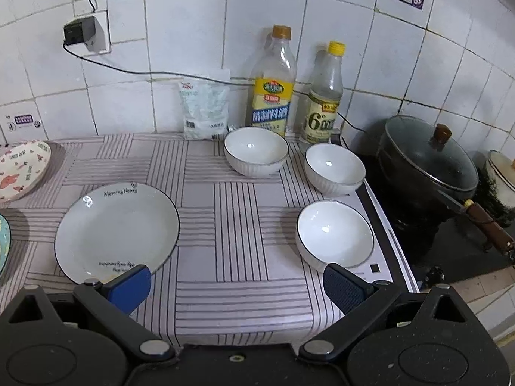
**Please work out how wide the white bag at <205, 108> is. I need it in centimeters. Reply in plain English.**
The width of the white bag at <205, 108> is 9.4 centimeters.

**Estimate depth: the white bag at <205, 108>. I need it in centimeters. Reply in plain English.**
The depth of the white bag at <205, 108> is 54.5 centimeters.

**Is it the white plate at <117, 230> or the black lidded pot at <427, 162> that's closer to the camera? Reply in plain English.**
Of the white plate at <117, 230> and the black lidded pot at <427, 162>, the camera is closer to the white plate.

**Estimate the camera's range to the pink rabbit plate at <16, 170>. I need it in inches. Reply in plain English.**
The pink rabbit plate at <16, 170> lies at roughly 20.4 inches from the camera.

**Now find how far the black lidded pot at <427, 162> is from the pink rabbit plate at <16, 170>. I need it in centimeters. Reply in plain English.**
In the real scene, the pink rabbit plate at <16, 170> and the black lidded pot at <427, 162> are separated by 96.1 centimeters, point to point.

